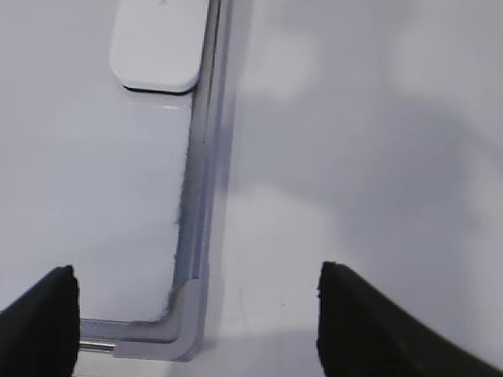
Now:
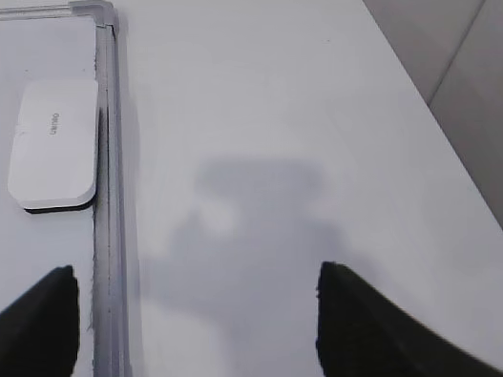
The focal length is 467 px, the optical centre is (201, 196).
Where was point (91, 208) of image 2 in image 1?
[190, 95]
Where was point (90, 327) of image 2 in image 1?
[176, 223]
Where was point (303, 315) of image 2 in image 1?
[389, 253]
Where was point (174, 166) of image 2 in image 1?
[285, 60]
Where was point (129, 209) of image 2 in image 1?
[229, 103]
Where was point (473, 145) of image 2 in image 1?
out of view
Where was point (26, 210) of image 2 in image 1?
[126, 88]
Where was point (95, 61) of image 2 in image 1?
out of view
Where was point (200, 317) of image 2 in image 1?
[283, 233]
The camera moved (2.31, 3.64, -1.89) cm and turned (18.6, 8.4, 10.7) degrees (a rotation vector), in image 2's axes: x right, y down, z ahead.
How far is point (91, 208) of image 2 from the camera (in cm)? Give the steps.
Match in image 1: (190, 95)
Lens distortion: small
With the camera's turn undone = (190, 95) rotated by (-18.6, -8.4, -10.7) degrees = (117, 258)
Disparity in y = 258 - 208 = 50 px
Pixels from centre = 258 - 196 = 62 px
Depth = (focal length * move down - pixels from centre * move ahead) / disparity = (467 * 3.64 - 62 * (-1.89)) / 50 = (1699.88 - (-117.18)) / 50 = 1817.06 / 50 = 36.3 cm
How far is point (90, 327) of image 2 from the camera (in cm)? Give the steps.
Match in image 1: (176, 223)
Lens distortion: small
With the camera's turn undone = (176, 223) rotated by (-18.6, -8.4, -10.7) degrees = (123, 397)
Disparity in y = 397 - 327 = 70 px
Pixels from centre = 397 - 196 = 201 px
Depth = (focal length * move down - pixels from centre * move ahead) / disparity = (467 * 3.64 - 201 * (-1.89)) / 70 = (1699.88 - (-379.89)) / 70 = 2079.77 / 70 = 29.7 cm
